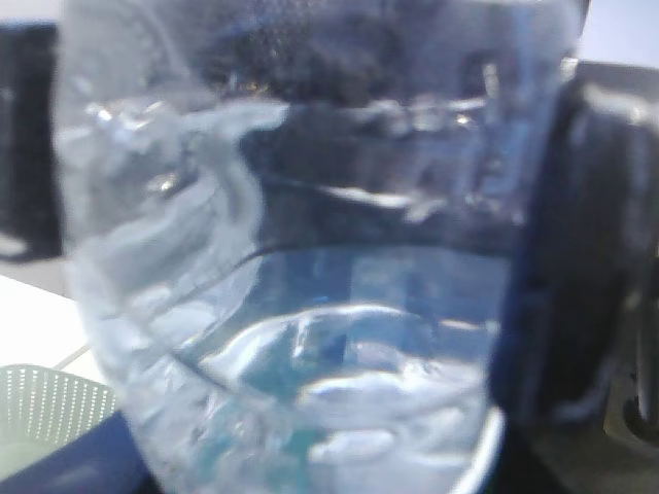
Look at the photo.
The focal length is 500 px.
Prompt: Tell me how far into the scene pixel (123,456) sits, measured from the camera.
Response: 6.9 centimetres

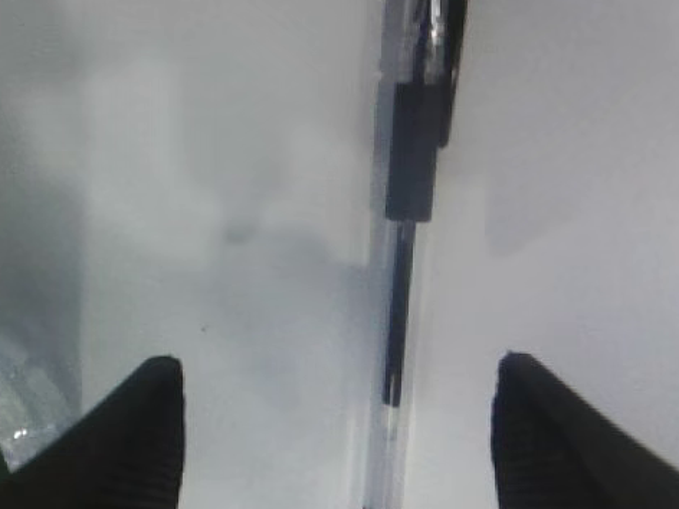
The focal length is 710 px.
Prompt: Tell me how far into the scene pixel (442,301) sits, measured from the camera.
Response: 16.2 centimetres

